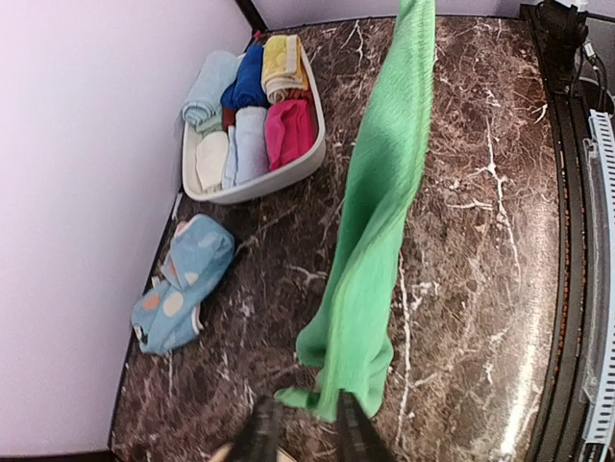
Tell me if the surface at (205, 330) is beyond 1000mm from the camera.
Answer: no
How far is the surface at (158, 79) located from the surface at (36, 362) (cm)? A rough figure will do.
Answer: 59cm
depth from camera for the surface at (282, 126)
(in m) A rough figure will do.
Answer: 0.53m
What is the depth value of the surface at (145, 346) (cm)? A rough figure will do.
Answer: 51cm
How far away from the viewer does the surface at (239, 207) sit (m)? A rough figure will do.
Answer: 0.60m
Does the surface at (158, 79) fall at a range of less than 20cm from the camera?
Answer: no
